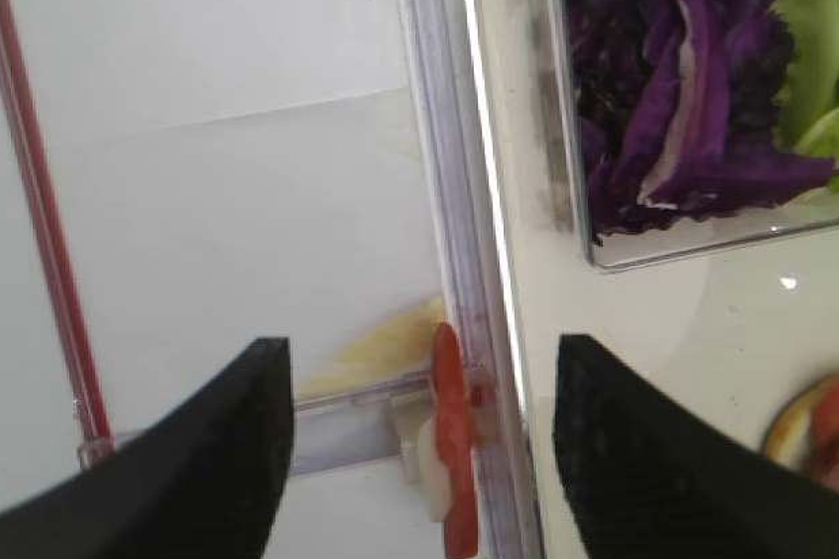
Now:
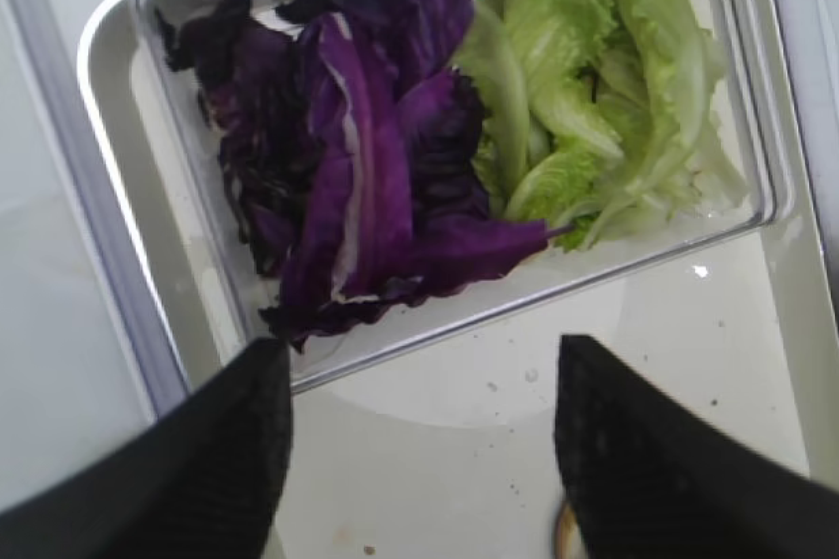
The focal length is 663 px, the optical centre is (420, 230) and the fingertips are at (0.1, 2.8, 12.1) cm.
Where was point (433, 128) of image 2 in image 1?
[751, 63]
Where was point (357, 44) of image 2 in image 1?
out of view
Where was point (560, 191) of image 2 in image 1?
out of view
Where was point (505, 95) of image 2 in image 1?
[821, 41]
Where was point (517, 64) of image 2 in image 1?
out of view
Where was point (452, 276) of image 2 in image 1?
[740, 198]
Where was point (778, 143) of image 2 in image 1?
out of view
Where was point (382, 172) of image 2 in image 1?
[708, 95]
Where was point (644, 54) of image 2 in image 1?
out of view
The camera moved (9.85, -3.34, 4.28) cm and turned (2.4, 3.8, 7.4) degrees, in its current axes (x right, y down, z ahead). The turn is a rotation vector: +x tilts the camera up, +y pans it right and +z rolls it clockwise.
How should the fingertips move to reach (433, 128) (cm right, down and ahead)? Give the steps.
Same point in image 1: (751, 63)
Lens distortion: small
With the camera's turn undone = (751, 63) rotated by (-2.4, -3.8, -7.4) degrees = (673, 60)
Parallax in x = 673 - 433 = 240 px
Pixels from centre = 673 - 420 = 253 px
Depth = (focal length * move right - pixels from centre * move ahead) / parallax = (663 * 9.85 - 253 * 4.28) / 240 = (6530.55 - 1082.84) / 240 = 5447.71 / 240 = 22.7 cm
Right of the camera = (x - centre x) * depth / focal length = (433 - 420) * 22.7 / 663 = 0.4 cm
Down from the camera = (y - centre y) * depth / focal length = (128 - 230) * 22.7 / 663 = -3.5 cm
From the fingertips = (right, down, depth) - fingertips = (0.4, -3.5, 22.7) - (0.1, 2.8, 12.1) = (0.3, -6.3, 10.6) cm
Would the fingertips close on that exact spot? no
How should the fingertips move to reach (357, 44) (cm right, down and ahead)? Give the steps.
Same point in image 1: out of view, so can't triangulate
Depth: about 22.6 cm
Right of the camera = (x - centre x) * depth / focal length = (357 - 420) * 22.6 / 663 = -2.1 cm
Down from the camera = (y - centre y) * depth / focal length = (44 - 230) * 22.6 / 663 = -6.3 cm
From the fingertips = (right, down, depth) - fingertips = (-2.1, -6.3, 22.6) - (0.1, 2.8, 12.1) = (-2.2, -9.1, 10.5) cm
Would the fingertips close on that exact spot? no
